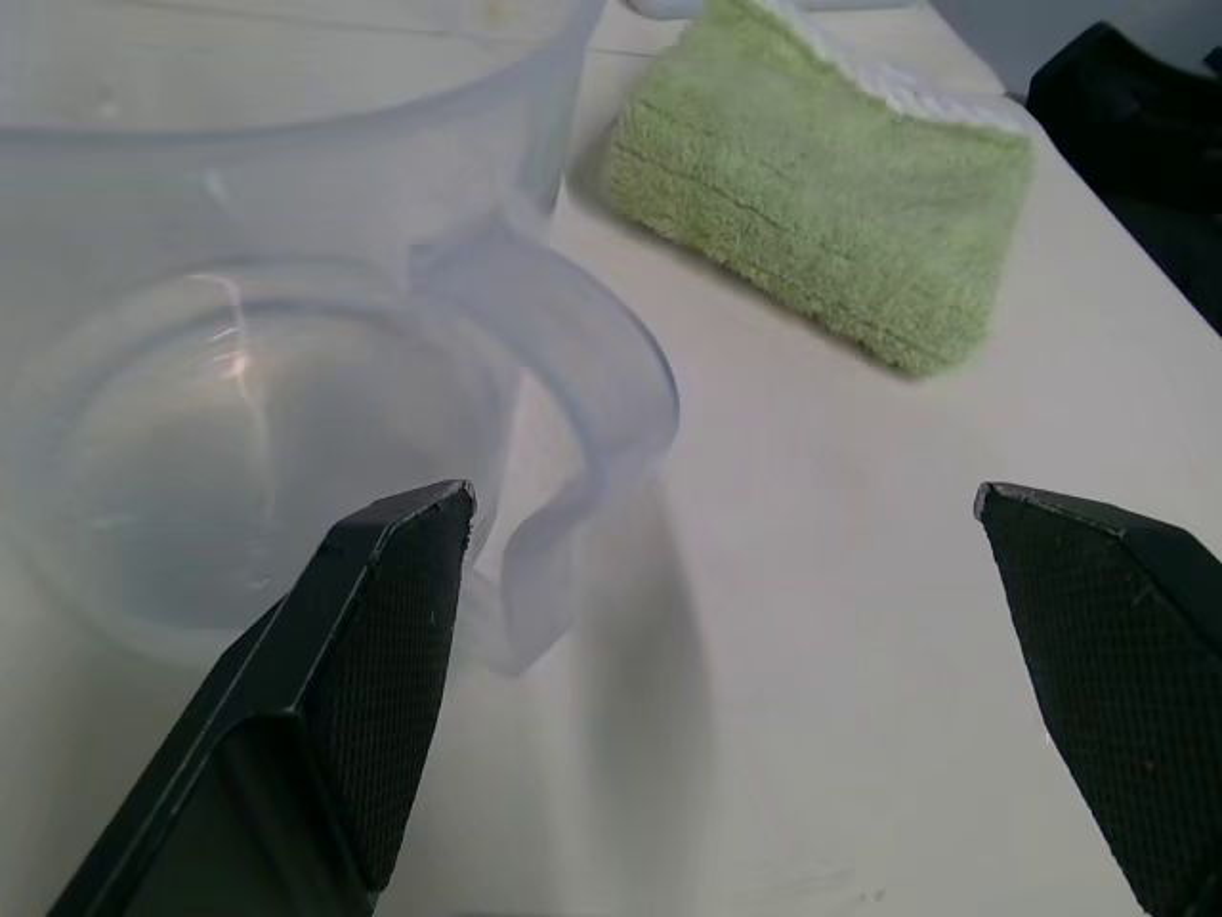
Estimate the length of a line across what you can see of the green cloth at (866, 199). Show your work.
True size ≈ 12.4 cm
Edge pixels: (638, 81), (999, 268)
Size in pixels = √((999 - 638)² + (268 - 81)²) = 407 px
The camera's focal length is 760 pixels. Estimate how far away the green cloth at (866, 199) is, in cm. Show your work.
Depth = focal length × true size / size in pixels = 760 × 12.4 / 407 = 23.2 cm
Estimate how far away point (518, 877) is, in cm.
12.5
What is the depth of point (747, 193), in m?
0.219
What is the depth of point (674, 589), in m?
0.166
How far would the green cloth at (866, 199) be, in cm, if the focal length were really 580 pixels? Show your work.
Depth = focal length × true size / size in pixels = 580 × 12.4 / 407 = 17.7 cm
